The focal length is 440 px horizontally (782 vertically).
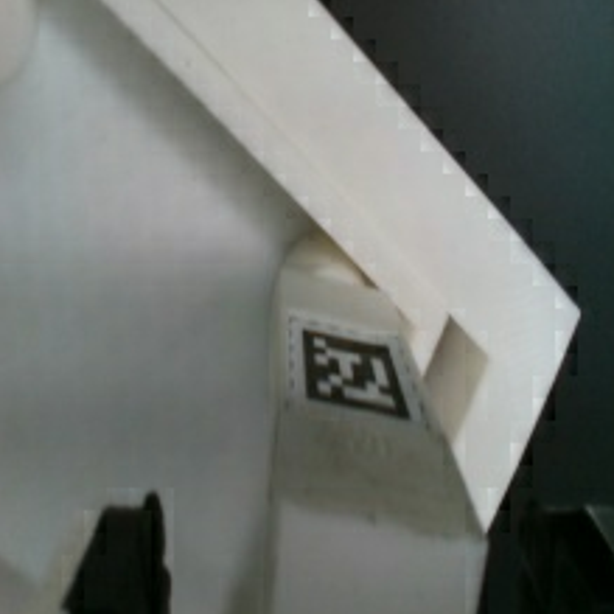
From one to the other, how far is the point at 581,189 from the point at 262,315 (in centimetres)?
11.5

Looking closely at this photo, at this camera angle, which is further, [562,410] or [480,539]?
[562,410]

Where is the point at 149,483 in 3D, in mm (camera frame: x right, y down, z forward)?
(-57, 36, 163)

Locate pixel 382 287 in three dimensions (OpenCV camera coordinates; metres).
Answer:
(0.022, -0.003, 0.126)

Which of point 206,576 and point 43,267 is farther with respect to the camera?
point 206,576

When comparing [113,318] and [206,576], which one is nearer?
[113,318]

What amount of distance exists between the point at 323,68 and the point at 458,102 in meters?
0.056

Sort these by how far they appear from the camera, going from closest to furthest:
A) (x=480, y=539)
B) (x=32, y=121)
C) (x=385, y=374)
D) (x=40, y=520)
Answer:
1. (x=480, y=539)
2. (x=385, y=374)
3. (x=32, y=121)
4. (x=40, y=520)

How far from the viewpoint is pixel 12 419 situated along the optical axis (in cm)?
15.5

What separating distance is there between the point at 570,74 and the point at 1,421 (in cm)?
20.5

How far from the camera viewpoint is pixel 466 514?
6.8 cm

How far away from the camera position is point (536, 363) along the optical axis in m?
0.133

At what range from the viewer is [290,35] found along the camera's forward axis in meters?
0.112

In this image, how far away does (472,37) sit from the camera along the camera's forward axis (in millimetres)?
143

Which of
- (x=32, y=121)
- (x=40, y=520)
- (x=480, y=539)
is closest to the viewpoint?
(x=480, y=539)

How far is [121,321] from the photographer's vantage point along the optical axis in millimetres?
151

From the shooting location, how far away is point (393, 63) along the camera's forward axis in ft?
0.467

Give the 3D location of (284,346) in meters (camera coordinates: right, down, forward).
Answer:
(-0.005, 0.005, 0.093)

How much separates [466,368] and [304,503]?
0.090 metres

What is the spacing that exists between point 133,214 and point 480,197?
0.351 feet

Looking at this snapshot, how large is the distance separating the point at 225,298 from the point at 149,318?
0.026 metres

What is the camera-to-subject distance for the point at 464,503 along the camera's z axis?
69 mm

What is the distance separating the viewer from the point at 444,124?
14.7cm
